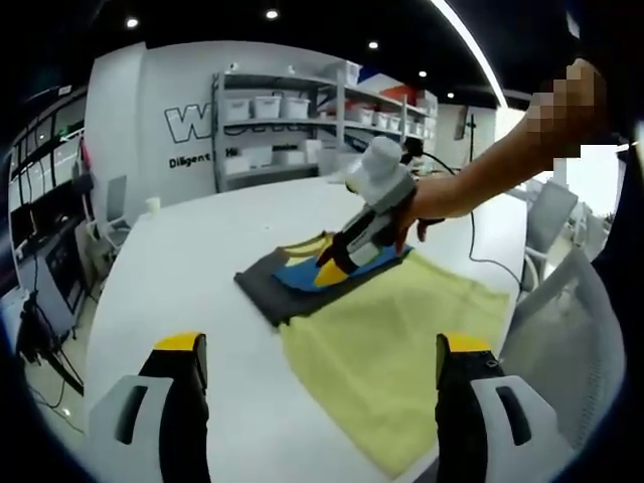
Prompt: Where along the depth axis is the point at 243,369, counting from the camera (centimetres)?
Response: 20.4 centimetres.

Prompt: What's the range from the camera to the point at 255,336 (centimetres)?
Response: 25.3 centimetres.

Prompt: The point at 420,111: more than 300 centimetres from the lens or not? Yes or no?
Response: Yes.

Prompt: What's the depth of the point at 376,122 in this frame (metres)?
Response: 2.920 metres.

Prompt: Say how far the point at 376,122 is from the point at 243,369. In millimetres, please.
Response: 3495 millimetres.

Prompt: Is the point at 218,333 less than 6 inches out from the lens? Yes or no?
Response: No.

